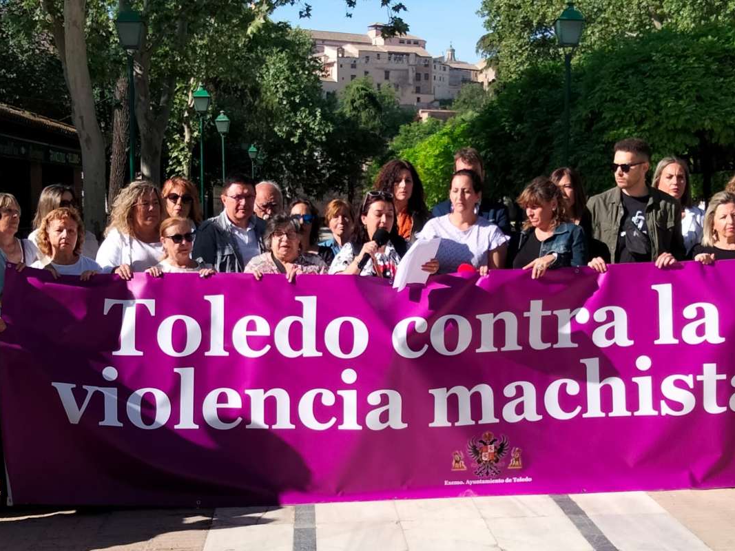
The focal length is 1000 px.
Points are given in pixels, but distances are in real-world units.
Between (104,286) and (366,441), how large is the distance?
1685mm

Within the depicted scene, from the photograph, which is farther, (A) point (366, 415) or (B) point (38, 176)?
(B) point (38, 176)

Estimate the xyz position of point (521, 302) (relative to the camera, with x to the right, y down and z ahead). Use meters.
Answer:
(0.87, 0.15, 5.64)

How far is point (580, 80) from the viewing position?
93.6 feet

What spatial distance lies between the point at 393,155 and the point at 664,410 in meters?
58.8

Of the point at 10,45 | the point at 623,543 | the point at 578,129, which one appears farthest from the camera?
the point at 10,45

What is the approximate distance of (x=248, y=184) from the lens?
654 cm

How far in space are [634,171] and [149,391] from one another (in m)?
3.37

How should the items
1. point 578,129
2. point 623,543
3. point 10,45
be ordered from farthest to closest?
point 10,45 > point 578,129 > point 623,543

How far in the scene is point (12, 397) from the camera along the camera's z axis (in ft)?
18.0

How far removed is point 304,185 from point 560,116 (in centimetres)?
2665

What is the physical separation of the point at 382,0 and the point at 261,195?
11408 millimetres

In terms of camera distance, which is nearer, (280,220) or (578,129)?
(280,220)

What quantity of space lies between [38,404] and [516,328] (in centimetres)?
268

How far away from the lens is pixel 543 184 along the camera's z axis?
20.0ft

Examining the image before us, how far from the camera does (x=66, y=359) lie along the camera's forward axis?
18.1 feet

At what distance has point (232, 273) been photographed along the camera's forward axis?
19.0 ft

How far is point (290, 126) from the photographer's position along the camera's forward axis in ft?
152

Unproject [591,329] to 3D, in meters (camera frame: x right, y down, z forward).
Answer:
(1.27, 0.31, 5.67)

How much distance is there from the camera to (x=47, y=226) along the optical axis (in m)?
5.68

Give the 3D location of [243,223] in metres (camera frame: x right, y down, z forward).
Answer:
(-0.81, -0.34, 6.58)

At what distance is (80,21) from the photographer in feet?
49.5

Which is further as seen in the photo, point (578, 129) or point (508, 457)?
point (578, 129)
